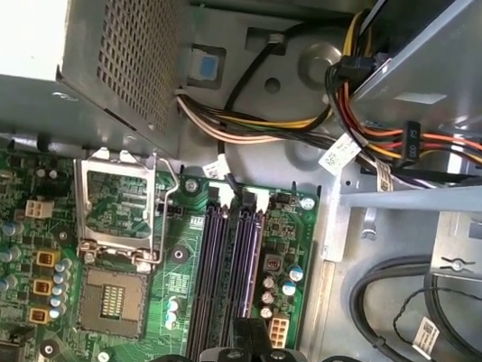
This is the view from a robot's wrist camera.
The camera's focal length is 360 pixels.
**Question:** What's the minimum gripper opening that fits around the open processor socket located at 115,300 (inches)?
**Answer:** 1.6

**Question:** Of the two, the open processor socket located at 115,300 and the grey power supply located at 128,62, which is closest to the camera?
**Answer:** grey power supply

